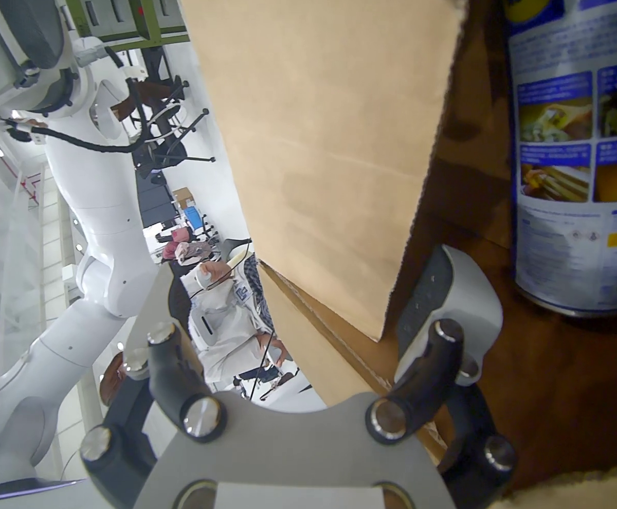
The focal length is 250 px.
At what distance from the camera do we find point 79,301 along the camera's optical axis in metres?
0.394

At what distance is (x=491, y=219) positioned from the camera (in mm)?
178

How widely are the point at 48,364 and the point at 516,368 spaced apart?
546mm

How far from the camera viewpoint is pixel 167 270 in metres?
0.105

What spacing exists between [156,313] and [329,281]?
8.8cm

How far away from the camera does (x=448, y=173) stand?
0.619ft

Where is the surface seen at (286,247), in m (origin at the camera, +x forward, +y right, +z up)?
(0.161, -0.015, 0.005)

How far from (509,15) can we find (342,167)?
0.291 feet

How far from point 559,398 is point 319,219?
0.141 m

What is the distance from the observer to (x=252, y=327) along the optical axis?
1.036m

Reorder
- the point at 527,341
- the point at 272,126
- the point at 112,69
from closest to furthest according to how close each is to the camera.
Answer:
1. the point at 272,126
2. the point at 527,341
3. the point at 112,69

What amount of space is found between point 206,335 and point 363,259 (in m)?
0.917

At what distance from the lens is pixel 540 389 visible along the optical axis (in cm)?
10.9

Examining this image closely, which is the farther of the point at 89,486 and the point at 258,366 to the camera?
the point at 258,366

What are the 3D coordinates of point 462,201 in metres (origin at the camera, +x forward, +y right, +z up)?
(0.190, 0.122, 0.042)

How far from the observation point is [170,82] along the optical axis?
2501 mm

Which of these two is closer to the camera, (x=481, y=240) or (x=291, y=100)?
(x=291, y=100)

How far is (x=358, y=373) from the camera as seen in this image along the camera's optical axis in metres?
0.134

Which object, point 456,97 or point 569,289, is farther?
point 456,97

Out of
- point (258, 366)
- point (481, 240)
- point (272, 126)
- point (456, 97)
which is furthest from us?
point (258, 366)

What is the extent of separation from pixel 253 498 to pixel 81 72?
1.165 ft

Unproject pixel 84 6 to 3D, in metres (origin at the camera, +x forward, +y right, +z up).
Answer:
(0.931, -1.024, 1.129)

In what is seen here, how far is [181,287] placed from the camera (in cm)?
10.5
